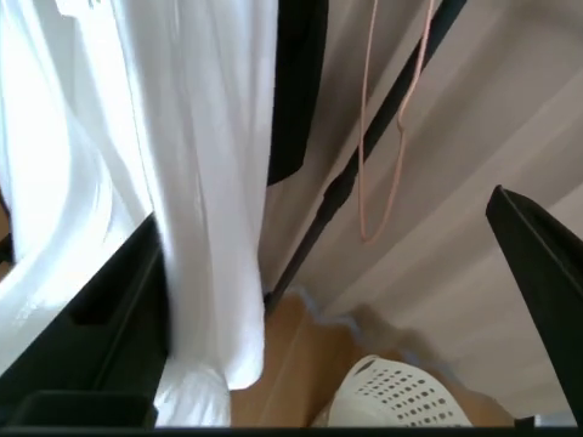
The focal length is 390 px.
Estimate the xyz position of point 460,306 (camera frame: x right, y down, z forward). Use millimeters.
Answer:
(481, 250, 1077)

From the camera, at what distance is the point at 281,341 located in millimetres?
1324

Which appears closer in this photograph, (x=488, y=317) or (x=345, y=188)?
(x=345, y=188)

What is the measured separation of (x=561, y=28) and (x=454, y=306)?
2.526 ft

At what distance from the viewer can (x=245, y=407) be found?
117.4cm

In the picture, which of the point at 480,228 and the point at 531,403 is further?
the point at 531,403

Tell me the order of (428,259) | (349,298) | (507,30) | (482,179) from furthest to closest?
(349,298) > (428,259) > (482,179) > (507,30)

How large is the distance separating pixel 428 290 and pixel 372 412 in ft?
1.483

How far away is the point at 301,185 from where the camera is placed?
0.941 m

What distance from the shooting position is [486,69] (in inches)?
24.43

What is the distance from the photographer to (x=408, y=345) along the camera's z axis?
133.6 cm

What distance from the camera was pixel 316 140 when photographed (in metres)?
0.829

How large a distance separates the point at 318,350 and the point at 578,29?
1.135 m

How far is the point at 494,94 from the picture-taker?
0.632m

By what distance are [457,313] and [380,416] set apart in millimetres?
416

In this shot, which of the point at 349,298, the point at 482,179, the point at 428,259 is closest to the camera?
the point at 482,179

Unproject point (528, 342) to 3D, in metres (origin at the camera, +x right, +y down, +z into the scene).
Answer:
(0.679, 0.356, 1.068)

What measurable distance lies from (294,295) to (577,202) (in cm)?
95.0

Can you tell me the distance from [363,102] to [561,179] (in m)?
0.387

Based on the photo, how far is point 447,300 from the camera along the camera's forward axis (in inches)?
42.63

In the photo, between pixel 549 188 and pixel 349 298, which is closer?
pixel 549 188

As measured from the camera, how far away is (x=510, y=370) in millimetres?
1184

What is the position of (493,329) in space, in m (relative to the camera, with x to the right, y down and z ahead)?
(0.588, 0.323, 1.095)
